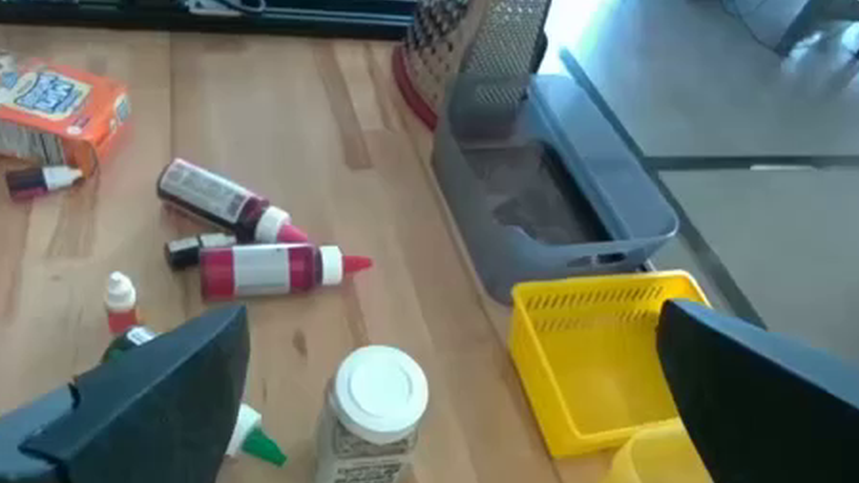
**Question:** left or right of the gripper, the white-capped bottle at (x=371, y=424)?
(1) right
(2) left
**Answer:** 2

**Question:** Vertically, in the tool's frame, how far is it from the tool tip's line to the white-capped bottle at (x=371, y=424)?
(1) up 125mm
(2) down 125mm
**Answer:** 2

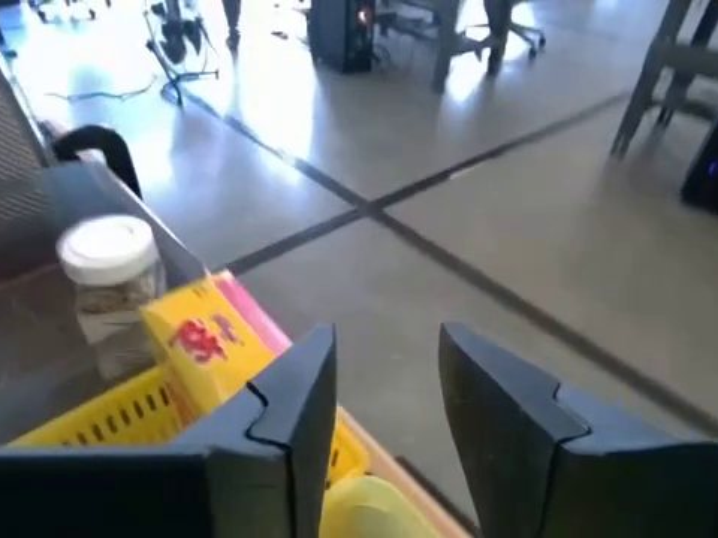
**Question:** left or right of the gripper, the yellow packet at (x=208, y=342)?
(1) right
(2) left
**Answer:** 2

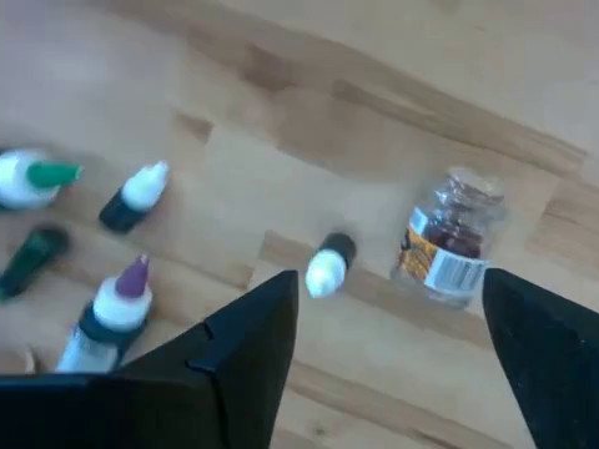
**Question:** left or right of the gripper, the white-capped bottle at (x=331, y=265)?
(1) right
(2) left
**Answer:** 2

